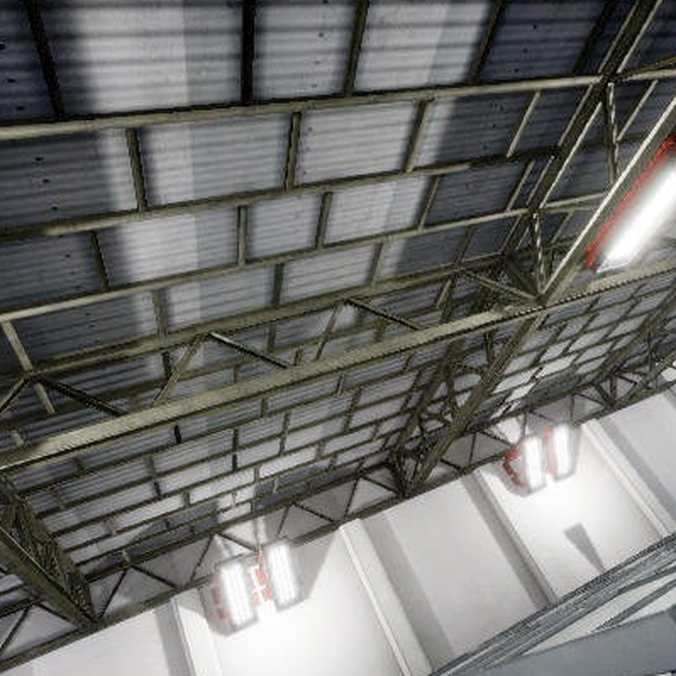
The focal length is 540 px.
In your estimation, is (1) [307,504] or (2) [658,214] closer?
(2) [658,214]

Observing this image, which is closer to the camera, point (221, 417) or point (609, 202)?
point (609, 202)

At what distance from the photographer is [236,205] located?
211 inches

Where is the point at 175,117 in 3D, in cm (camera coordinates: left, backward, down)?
(131, -439, -177)

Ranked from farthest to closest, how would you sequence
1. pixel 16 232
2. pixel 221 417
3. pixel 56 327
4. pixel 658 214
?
pixel 221 417 → pixel 658 214 → pixel 56 327 → pixel 16 232

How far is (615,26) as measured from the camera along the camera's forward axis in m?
5.76

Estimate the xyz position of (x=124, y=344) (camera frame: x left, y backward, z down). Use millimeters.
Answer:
(2471, -6309, 82)

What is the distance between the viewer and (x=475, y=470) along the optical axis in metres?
14.4

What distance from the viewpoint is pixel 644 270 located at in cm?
874

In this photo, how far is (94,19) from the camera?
3.69m

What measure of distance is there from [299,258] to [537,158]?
3374 mm

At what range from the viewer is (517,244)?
319 inches

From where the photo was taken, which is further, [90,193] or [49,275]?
[49,275]

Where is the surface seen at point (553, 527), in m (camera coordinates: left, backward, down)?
(-5.60, -13.97, 4.94)

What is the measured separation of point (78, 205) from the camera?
473cm

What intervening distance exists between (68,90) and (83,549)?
30.4ft

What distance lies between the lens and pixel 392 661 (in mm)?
11518

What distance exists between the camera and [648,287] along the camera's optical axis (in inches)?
495

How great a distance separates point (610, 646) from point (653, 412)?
15.1 metres

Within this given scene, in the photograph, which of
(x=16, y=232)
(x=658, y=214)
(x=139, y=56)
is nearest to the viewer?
(x=139, y=56)

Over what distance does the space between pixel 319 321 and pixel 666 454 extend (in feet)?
44.1

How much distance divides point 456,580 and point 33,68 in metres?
12.8

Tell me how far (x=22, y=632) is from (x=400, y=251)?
34.9ft
